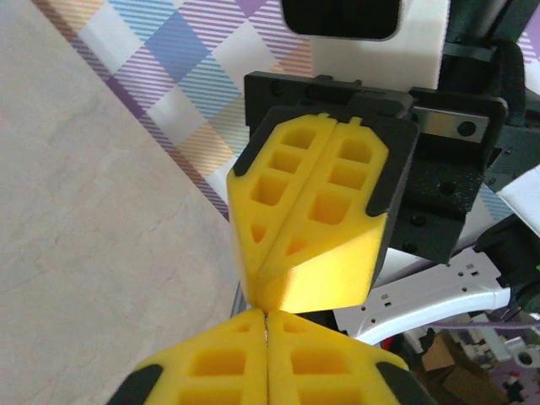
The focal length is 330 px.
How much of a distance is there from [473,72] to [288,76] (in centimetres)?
12.4

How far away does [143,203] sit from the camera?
1.564 ft

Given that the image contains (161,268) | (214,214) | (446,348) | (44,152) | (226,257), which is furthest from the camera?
(446,348)

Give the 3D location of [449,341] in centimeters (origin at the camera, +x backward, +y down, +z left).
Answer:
(-264.5, 111.1, -148.5)

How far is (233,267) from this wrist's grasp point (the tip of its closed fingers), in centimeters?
50.1

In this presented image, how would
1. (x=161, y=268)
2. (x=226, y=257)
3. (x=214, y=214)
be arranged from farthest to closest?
(x=214, y=214) > (x=226, y=257) > (x=161, y=268)

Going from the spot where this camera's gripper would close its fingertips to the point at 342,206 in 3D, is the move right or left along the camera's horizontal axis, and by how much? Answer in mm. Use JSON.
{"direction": "right", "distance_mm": 21}

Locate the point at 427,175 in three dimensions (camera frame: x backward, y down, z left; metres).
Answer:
(-0.130, -0.011, -0.064)

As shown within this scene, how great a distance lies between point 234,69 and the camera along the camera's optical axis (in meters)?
0.61

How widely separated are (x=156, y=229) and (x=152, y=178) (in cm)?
10.0

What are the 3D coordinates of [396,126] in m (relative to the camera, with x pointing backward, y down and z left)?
(-0.106, -0.025, -0.042)

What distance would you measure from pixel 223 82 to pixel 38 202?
1.296ft

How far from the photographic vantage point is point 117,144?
0.50 meters

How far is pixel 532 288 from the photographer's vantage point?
35.3 cm

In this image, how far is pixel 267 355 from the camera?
0.07 m

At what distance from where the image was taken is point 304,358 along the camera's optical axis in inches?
2.82

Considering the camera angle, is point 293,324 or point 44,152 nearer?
point 293,324

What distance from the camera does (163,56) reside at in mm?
610

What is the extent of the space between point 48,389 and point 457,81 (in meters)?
0.37

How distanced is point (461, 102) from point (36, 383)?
333 millimetres

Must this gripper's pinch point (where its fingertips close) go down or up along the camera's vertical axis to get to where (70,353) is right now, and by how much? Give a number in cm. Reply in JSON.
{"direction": "down", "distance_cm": 9.6}

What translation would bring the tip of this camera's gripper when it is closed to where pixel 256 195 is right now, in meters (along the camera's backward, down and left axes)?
(-0.009, -0.038, 0.004)

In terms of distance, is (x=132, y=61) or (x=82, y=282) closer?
(x=82, y=282)

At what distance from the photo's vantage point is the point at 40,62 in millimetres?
459

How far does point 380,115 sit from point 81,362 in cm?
31.7

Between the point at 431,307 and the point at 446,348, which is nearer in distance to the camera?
the point at 431,307

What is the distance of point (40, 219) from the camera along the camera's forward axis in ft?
1.08
